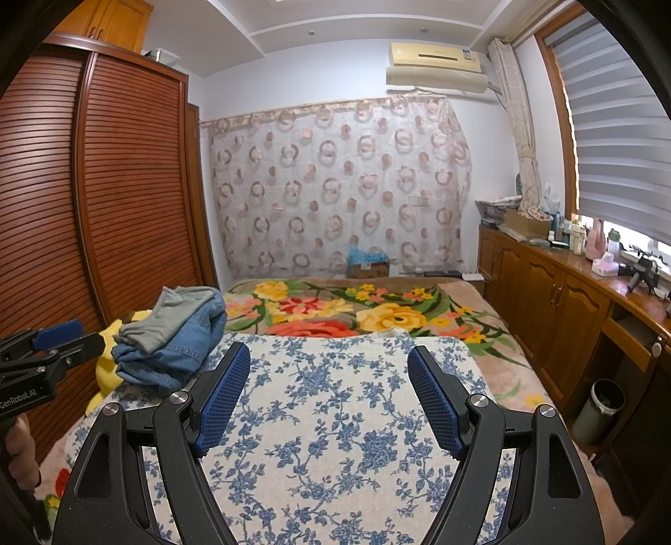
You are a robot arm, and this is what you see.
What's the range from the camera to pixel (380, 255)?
Maybe 2.15 m.
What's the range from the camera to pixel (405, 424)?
Maybe 0.30 m.
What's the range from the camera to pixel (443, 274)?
Maybe 2.07 m.
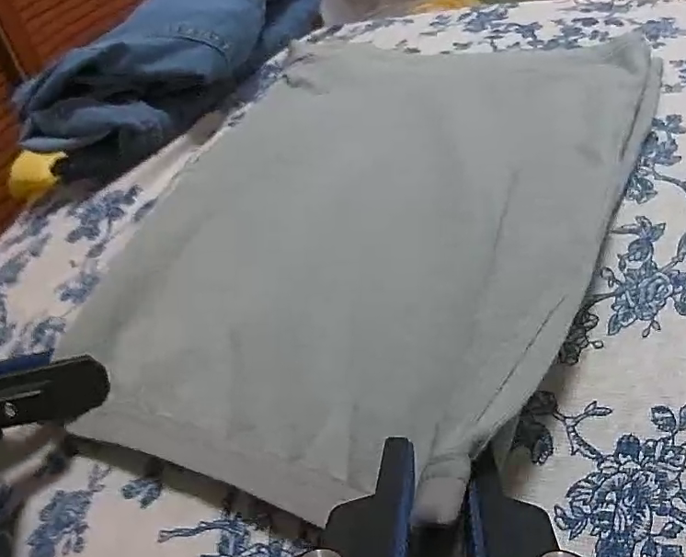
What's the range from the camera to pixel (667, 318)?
Maybe 0.14 m.
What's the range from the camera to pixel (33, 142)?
Maybe 0.38 m.
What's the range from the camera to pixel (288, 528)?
Maybe 0.14 m.
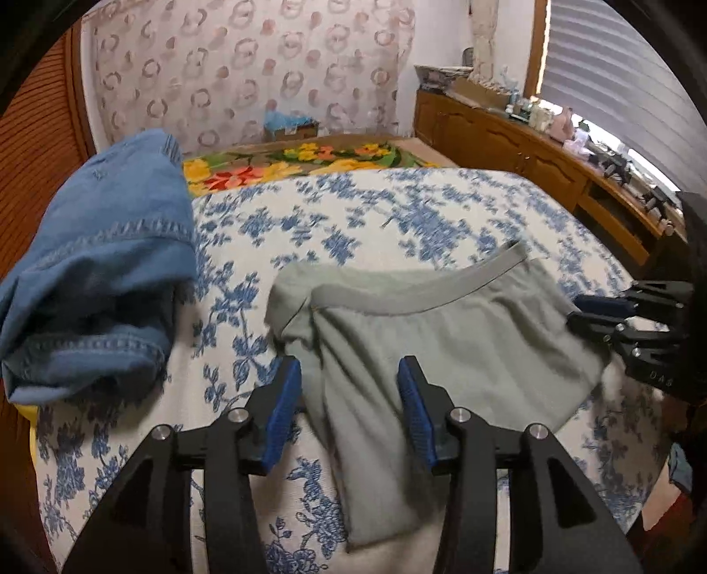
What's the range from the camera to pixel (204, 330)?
Maybe 0.16 m.
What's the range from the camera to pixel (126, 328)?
Maybe 0.11 m.
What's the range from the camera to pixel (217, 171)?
Maybe 0.95 m.
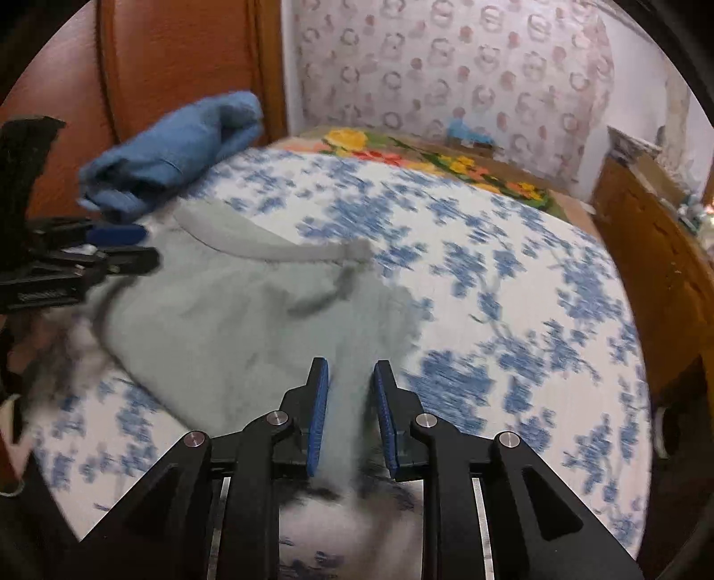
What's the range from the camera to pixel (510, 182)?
Maybe 0.95 m.
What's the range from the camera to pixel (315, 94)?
Maybe 1.75 m.
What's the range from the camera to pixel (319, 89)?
Maybe 1.70 m.
